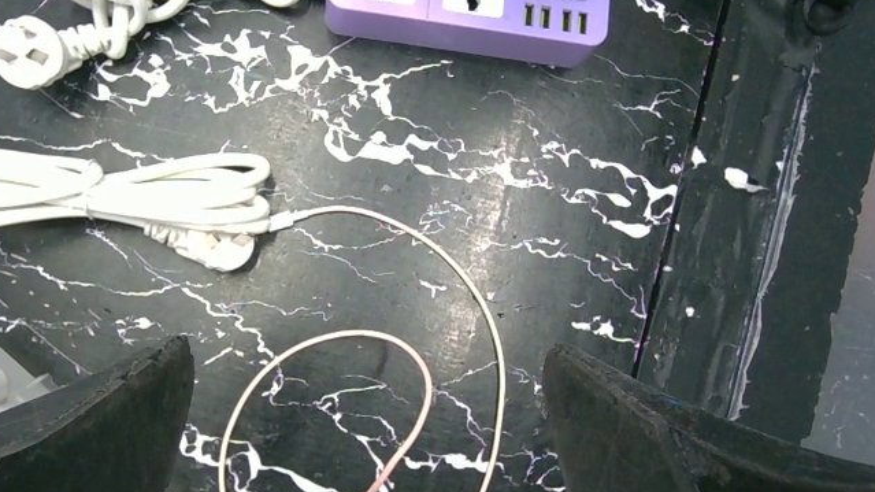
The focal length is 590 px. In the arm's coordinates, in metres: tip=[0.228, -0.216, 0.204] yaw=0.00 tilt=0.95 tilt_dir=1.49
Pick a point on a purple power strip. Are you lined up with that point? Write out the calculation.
Purple power strip: at (485, 2)
Going straight down, the gripper lands at: (330, 335)
Error right in the image ~ 0.081 m
Error up in the image ~ 0.183 m
Image right, in the arm's axes = (cos(yaw), sin(yaw)) = (cos(0.00), sin(0.00)) = (1.000, 0.000)
Image up, in the arm's axes = (-sin(yaw), cos(yaw)) = (0.000, 1.000)
Move = error right * image right + error up * image up = 0.081 * (1.000, 0.000) + 0.183 * (0.000, 1.000) = (0.081, 0.183) m
Target = tip + move = (0.228, -0.216) + (0.081, 0.183) = (0.309, -0.033) m
Distance to move = sqrt(0.081**2 + 0.183**2) = 0.200 m
Lined up (within 0.02 m)? 0.200 >= 0.02, so no
